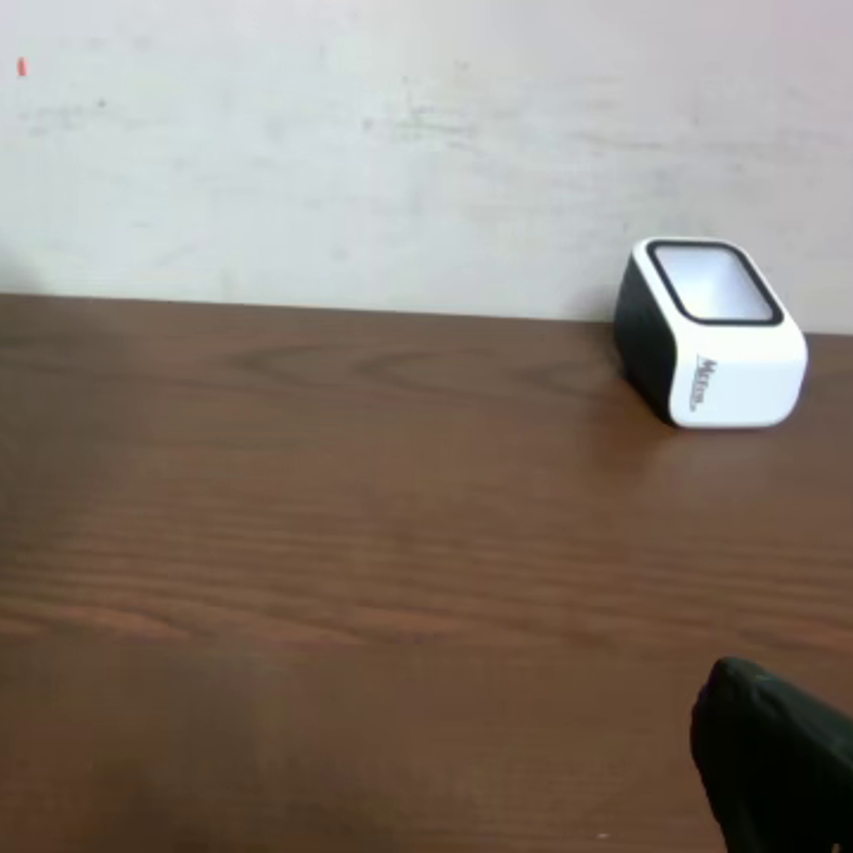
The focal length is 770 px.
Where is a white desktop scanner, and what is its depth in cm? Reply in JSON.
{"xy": [707, 332], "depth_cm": 46.7}
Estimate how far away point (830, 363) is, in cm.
58.7
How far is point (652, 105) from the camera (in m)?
0.547
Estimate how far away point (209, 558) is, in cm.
36.3
